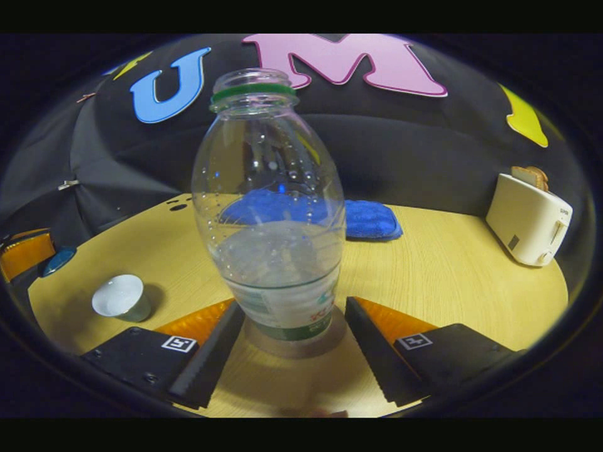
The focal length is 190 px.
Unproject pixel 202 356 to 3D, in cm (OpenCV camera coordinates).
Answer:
(-4.5, 6.7, 5.6)

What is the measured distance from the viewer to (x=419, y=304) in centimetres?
16.6

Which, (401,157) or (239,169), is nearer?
(239,169)

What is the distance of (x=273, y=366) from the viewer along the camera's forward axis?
0.374 ft

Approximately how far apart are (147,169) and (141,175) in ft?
0.12

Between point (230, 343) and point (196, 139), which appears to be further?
point (196, 139)

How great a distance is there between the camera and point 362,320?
0.347 ft

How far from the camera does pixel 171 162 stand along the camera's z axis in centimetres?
49.4

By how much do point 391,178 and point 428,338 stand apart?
0.46 metres

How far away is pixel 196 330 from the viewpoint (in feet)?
0.26

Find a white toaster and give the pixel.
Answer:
(527, 220)

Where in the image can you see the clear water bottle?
[272,220]

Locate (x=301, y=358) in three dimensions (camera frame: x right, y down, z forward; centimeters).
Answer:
(0.2, 12.7, 12.3)

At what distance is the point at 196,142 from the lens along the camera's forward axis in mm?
488

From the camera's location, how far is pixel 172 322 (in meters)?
0.08

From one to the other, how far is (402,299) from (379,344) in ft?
0.42

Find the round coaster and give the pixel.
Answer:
[298, 348]

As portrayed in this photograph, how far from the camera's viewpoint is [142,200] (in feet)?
1.70

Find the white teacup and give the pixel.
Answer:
(120,298)

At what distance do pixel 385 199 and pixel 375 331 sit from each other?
1.510ft

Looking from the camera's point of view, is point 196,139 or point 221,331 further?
point 196,139
